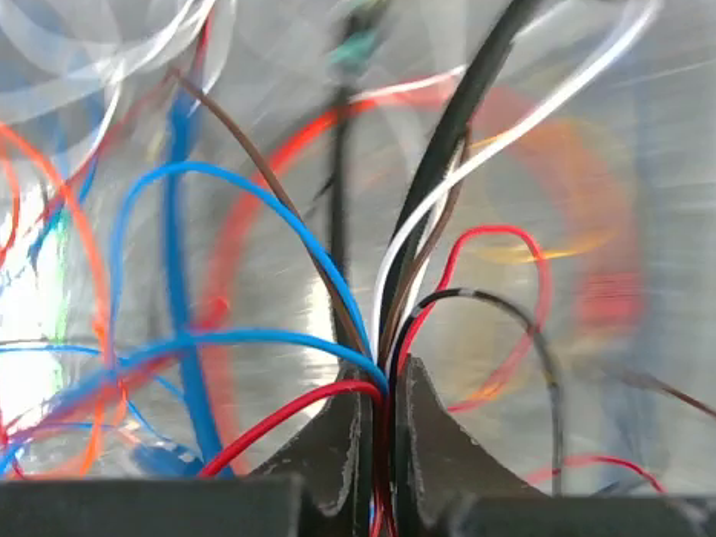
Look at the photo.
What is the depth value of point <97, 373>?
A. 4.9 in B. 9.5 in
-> B. 9.5 in
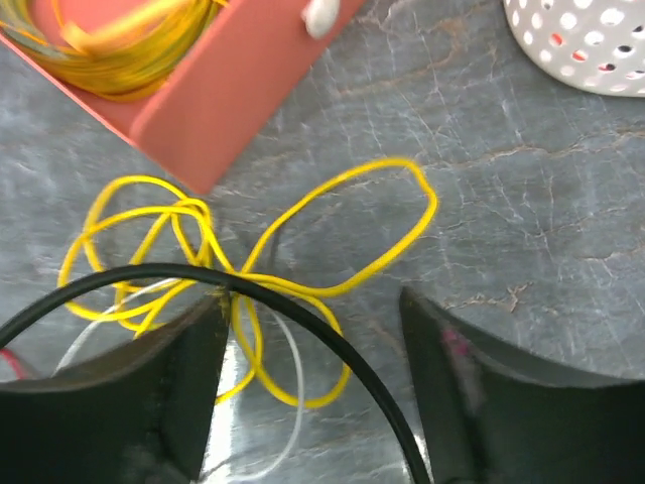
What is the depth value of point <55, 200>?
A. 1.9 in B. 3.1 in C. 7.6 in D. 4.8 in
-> C. 7.6 in
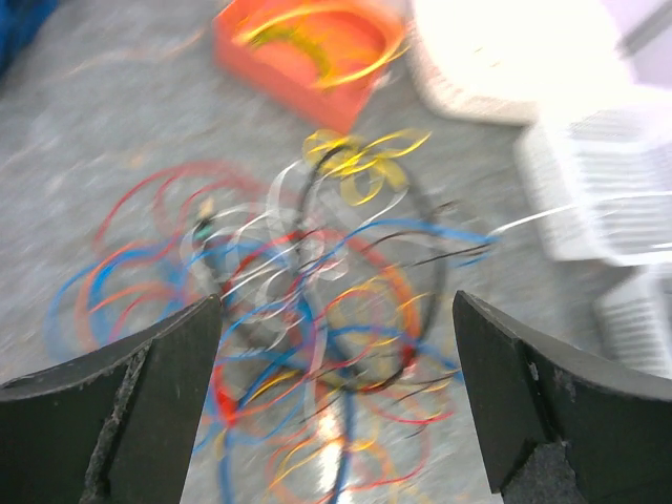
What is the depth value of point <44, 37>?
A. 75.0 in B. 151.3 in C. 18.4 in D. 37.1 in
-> C. 18.4 in
